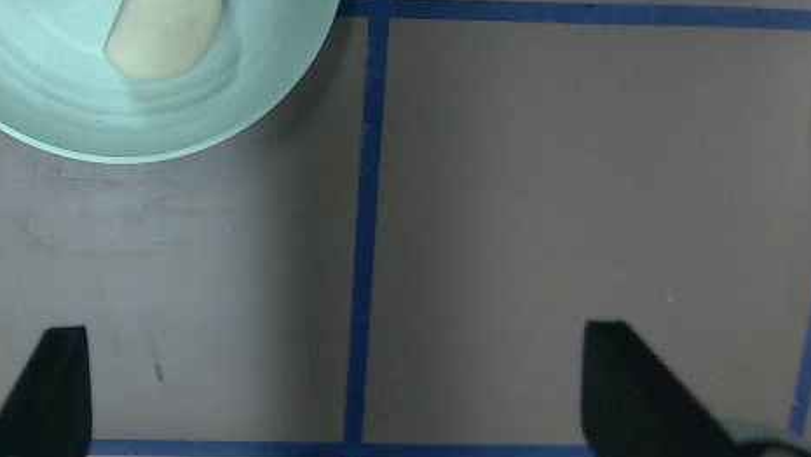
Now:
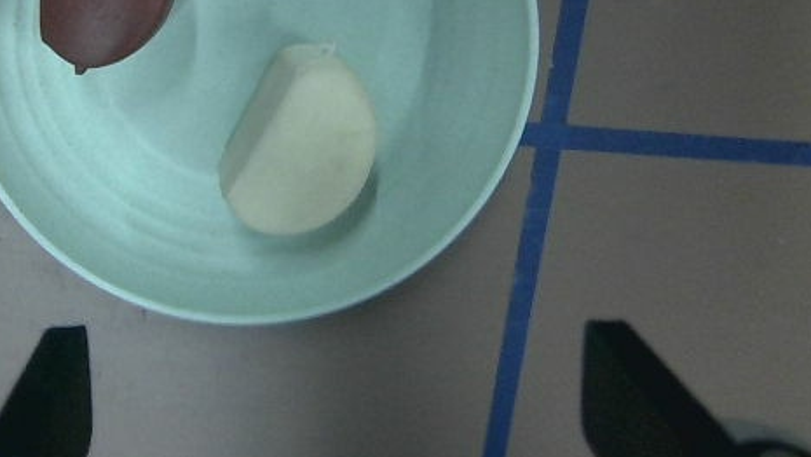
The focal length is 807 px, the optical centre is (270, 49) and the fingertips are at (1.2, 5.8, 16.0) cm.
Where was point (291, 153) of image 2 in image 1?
[151, 11]
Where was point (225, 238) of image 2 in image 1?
[118, 100]
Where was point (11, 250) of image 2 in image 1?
out of view
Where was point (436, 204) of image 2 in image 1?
[284, 60]
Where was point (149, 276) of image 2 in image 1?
[59, 132]
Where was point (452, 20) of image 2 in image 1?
out of view
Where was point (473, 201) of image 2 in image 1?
[310, 53]
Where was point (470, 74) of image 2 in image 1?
out of view
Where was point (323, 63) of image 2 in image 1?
out of view
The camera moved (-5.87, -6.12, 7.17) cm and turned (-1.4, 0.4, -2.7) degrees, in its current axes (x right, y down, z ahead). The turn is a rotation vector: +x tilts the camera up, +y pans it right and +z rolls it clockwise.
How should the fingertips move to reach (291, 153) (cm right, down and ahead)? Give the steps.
In image 1: (151, 11)
Lens distortion: small
With the camera's turn undone = (151, 11) rotated by (1.4, -0.4, 2.7) degrees = (147, -15)
Parallax in y = -15 - 153 = -168 px
Pixels from centre = -15 - 49 = -64 px
Depth = (focal length * move down - pixels from centre * move ahead) / parallax = (807 * (-6.12) - (-64) * 7.17) / (-168) = (-4938.84 - (-458.88)) / (-168) = -4479.96 / (-168) = 26.7 cm
Right of the camera = (x - centre x) * depth / focal length = (291 - 270) * 26.7 / 807 = 0.7 cm
Down from the camera = (y - centre y) * depth / focal length = (153 - 49) * 26.7 / 807 = 3.4 cm
Offset = (right, down, depth) - fingertips = (0.7, 3.4, 26.7) - (1.2, 5.8, 16.0) = (-0.5, -2.4, 10.7) cm
Would the fingertips close on that exact spot? no
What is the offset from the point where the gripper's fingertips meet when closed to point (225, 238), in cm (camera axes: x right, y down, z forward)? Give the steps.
In image 1: (118, 100)
Lens distortion: small
With the camera's turn undone = (118, 100) rotated by (1.4, -0.4, 2.7) degrees = (111, 73)
Parallax in y = 73 - 238 = -165 px
Pixels from centre = 73 - 49 = 24 px
Depth = (focal length * move down - pixels from centre * move ahead) / parallax = (807 * (-6.12) - 24 * 7.17) / (-165) = (-4938.84 - 172.08) / (-165) = -5110.92 / (-165) = 31.0 cm
Right of the camera = (x - centre x) * depth / focal length = (225 - 270) * 31.0 / 807 = -1.7 cm
Down from the camera = (y - centre y) * depth / focal length = (238 - 49) * 31.0 / 807 = 7.3 cm
Offset = (right, down, depth) - fingertips = (-1.7, 7.3, 31.0) - (1.2, 5.8, 16.0) = (-2.9, 1.5, 15.0) cm
Would the fingertips close on that exact spot? no
